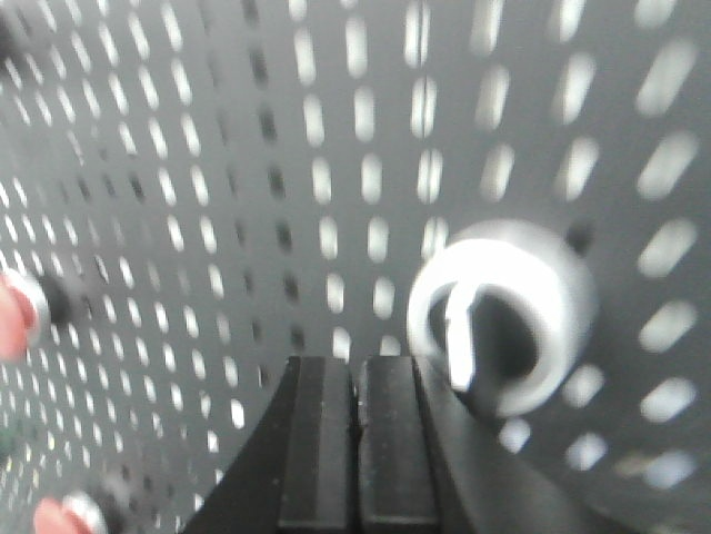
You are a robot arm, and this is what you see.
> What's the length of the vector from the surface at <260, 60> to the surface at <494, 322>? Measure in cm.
9.6 centimetres
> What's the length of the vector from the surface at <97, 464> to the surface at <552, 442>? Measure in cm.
21.0 centimetres
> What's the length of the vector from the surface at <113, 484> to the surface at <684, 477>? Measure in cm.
22.9 centimetres
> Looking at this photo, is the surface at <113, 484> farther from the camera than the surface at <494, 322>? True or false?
True.
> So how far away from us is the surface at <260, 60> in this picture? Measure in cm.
It's roughly 15.6 centimetres from the lens.
